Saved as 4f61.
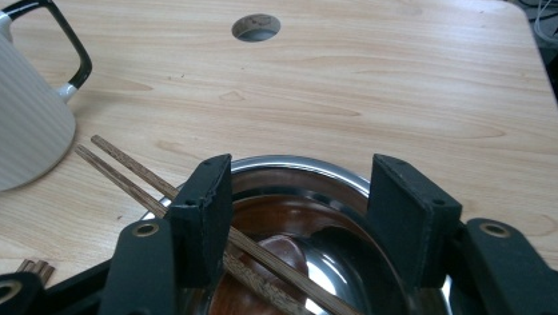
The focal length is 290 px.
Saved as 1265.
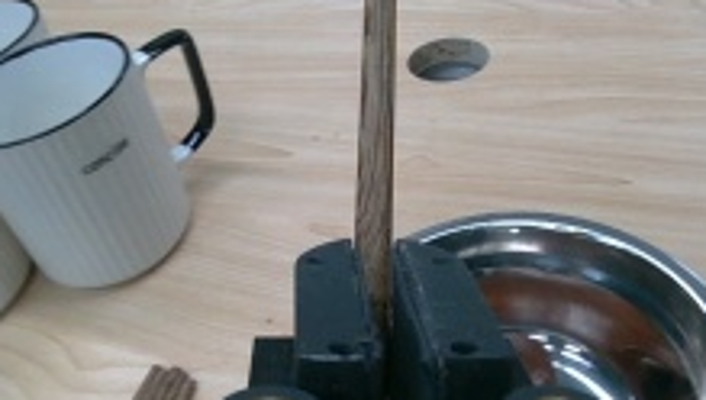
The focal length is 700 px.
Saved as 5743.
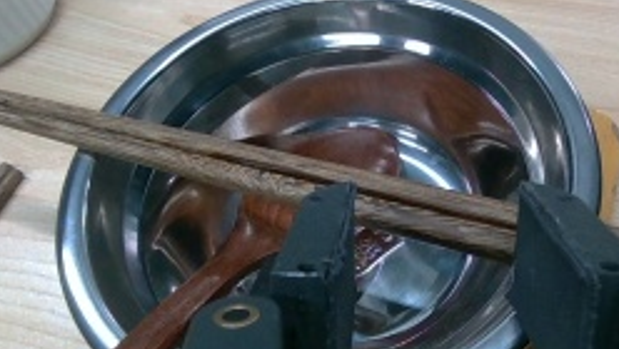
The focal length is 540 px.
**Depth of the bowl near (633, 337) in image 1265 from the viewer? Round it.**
Around 24 centimeters.

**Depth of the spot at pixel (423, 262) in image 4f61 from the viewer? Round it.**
Maybe 7 centimeters.

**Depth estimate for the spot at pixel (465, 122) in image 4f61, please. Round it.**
The camera is 21 centimeters from the spot at pixel (465, 122) in image 4f61.

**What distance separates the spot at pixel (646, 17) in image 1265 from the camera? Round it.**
44 centimeters, roughly.

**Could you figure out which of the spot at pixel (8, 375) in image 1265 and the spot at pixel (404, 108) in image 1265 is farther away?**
The spot at pixel (404, 108) in image 1265 is the more distant one.

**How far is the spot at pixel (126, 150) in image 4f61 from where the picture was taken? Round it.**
21 centimeters, roughly.

